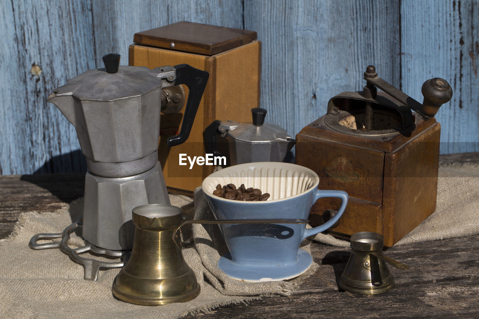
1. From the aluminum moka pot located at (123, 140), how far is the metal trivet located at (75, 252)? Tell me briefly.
approx 150 mm
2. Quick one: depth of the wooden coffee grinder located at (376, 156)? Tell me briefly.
Depth: 939 mm.
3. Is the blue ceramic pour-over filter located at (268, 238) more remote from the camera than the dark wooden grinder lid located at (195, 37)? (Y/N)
N.
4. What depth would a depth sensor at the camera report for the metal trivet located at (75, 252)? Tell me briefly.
963 mm, roughly.
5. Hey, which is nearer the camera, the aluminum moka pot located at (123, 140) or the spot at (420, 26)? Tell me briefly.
the aluminum moka pot located at (123, 140)
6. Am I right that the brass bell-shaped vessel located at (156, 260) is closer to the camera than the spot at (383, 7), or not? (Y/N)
Y.
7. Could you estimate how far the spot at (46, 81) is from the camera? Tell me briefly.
1230 mm.
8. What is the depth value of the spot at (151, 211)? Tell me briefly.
Looks like 896 mm.
